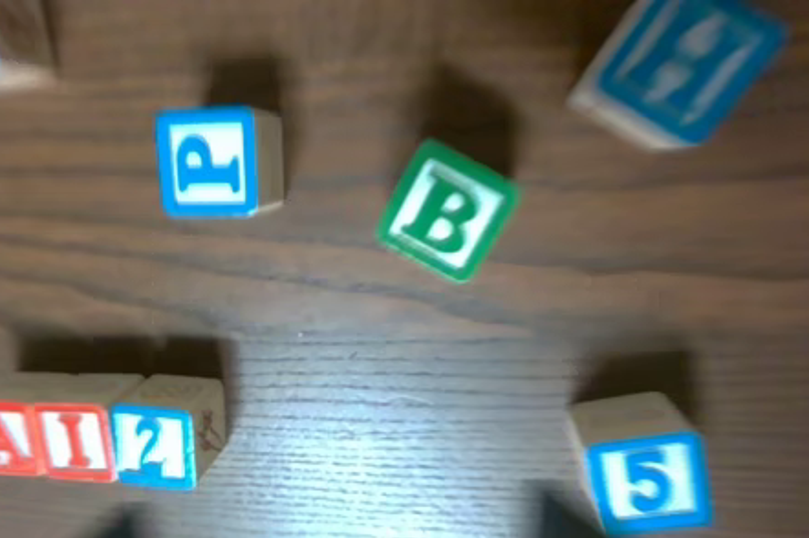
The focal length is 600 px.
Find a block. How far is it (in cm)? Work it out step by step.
Position in the image: (220, 143)
Endpoints: (219, 108), (219, 216)
Size in pixels = 216 - 108 = 108 px
True size ≈ 3.0 cm
Distance = focal length × true size / size in pixels = 600 × 3.0 / 108 = 16.7 cm
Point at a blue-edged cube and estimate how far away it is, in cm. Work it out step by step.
Position in the image: (639, 441)
Endpoints: (631, 396), (650, 530)
Size in pixels = √((650 - 631)² + (530 - 396)²) = 135 px
True size ≈ 4.0 cm
Distance = focal length × true size / size in pixels = 600 × 4.0 / 135 = 17.8 cm
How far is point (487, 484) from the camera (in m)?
0.21
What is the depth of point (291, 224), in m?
0.20
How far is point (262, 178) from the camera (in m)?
0.18
